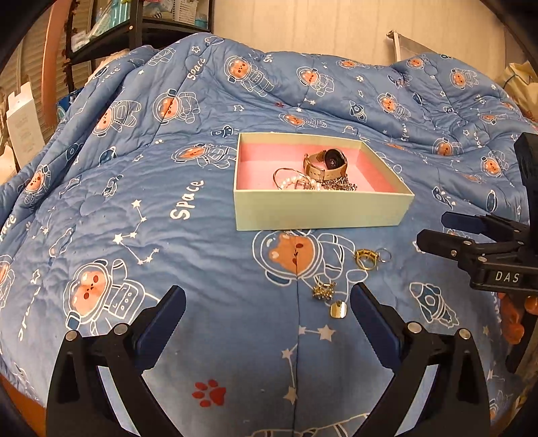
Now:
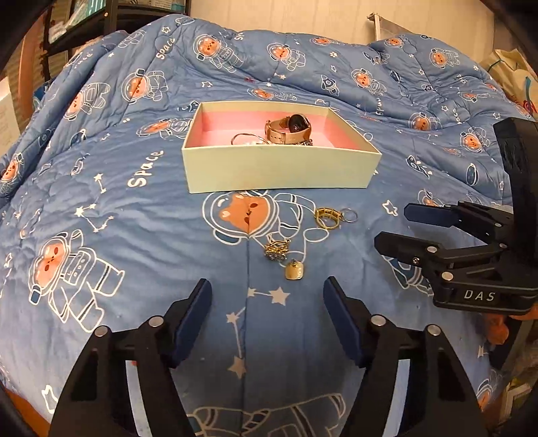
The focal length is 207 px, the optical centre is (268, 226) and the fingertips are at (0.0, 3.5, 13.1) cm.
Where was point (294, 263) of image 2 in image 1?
[339, 303]
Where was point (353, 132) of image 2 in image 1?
[385, 168]
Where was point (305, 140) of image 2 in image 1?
[342, 175]
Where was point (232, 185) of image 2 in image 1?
[278, 225]
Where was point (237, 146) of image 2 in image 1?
[286, 190]
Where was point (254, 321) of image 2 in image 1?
[305, 356]
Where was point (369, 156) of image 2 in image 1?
[403, 197]
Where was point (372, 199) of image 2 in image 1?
[403, 238]
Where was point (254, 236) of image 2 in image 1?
[302, 277]
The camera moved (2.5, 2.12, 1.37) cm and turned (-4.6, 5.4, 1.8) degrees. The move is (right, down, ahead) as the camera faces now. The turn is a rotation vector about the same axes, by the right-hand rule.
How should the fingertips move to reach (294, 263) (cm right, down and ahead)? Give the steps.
Same point in image 1: (339, 303)
Lens distortion: too large to triangulate
Depth by eye ≈ 14.3 cm
Right of the camera = (x - centre x) × depth / focal length = (294 - 268) × 14.3 / 207 = 1.8 cm
Down from the camera = (y - centre y) × depth / focal length = (263 - 226) × 14.3 / 207 = 2.6 cm
Offset = (right, down, depth) - fingertips = (1.8, 2.6, 14.3) - (0.0, 3.5, 13.1) = (1.8, -0.9, 1.2) cm
Would the fingertips close on that exact spot? maybe
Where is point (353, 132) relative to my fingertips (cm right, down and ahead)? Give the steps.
Same point in image 1: (385, 168)
Lens distortion: too large to triangulate
Depth by eye ≈ 23.1 cm
Right of the camera ≈ 10.9 cm
Down from the camera ≈ -12.1 cm
Offset = (right, down, depth) - fingertips = (10.9, -12.1, 23.1) - (0.0, 3.5, 13.1) = (10.9, -15.6, 10.0) cm
Would the fingertips close on that exact spot? no
